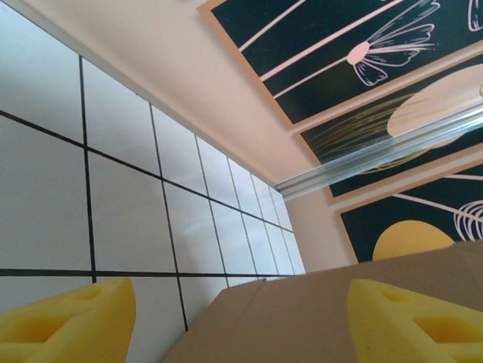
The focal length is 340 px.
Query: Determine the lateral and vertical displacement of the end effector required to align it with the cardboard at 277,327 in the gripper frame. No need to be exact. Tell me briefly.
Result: Move 3 cm right and 13 cm down.
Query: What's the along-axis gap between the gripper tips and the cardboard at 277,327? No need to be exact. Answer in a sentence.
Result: Along where the gripper points, the separation between its tips and the cardboard at 277,327 is 9 cm.
